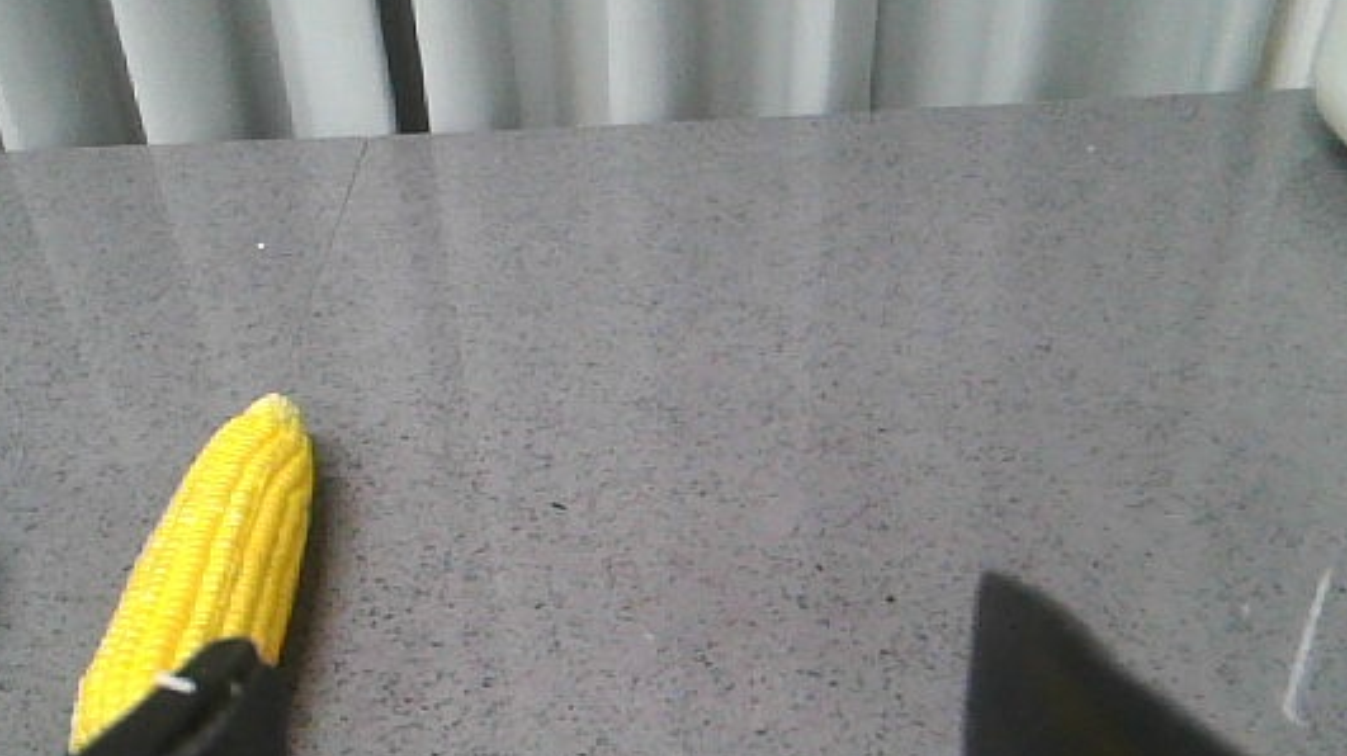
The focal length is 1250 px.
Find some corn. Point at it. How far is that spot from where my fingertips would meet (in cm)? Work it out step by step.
Where the fingertips would meet: at (640, 719), depth: about 11.7 cm
Corn: at (219, 564), depth: about 38.1 cm
Ahead = object depth - fingertip depth = 38.1 - 11.7 = 26.4 cm
Right of the fingertips: about -12.1 cm
Down from the fingertips: about 2.5 cm
Distance = sqrt(ahead^2 + right^2 + down^2) = sqrt(26.4^2 + (-12.1)^2 + 2.5^2) = 29.1 cm
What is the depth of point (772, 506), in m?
0.462
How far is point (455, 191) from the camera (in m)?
0.693
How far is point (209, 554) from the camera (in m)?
0.384
